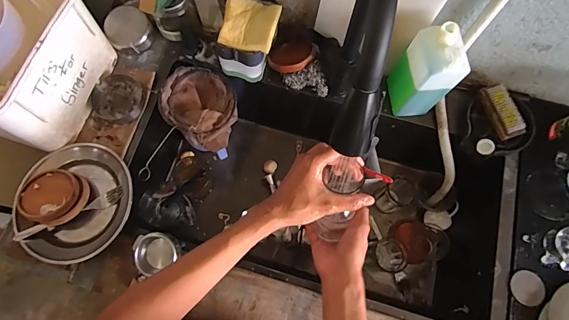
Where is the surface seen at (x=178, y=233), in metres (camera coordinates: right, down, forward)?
(-0.255, 0.174, 0.879)

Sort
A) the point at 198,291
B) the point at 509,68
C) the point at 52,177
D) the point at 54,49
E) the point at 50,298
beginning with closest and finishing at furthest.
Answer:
the point at 198,291
the point at 54,49
the point at 52,177
the point at 509,68
the point at 50,298

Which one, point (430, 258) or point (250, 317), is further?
point (430, 258)

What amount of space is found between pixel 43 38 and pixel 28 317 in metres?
1.415

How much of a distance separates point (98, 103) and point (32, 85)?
7.18 inches

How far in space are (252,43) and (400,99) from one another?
30.3 centimetres

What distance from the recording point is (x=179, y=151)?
933 mm

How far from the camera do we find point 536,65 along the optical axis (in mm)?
701

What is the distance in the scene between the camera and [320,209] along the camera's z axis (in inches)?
19.23

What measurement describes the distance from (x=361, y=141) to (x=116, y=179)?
46.8 centimetres

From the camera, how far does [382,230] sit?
0.942 meters

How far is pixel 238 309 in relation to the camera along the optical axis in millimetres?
640

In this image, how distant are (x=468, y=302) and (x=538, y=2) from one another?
59.5cm

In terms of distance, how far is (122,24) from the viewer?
2.502ft

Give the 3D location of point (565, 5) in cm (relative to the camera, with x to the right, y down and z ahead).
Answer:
(42.2, -23.4, 56.2)

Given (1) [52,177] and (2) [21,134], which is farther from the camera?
(1) [52,177]

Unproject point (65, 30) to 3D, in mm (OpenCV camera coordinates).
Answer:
(-362, -213, 581)

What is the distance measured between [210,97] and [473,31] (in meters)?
0.496

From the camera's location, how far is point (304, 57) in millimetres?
724

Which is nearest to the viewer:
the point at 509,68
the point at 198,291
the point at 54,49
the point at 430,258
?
the point at 198,291

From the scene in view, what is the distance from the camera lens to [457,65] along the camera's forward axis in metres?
0.572

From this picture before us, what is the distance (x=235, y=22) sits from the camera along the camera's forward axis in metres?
0.662

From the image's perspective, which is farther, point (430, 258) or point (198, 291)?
point (430, 258)
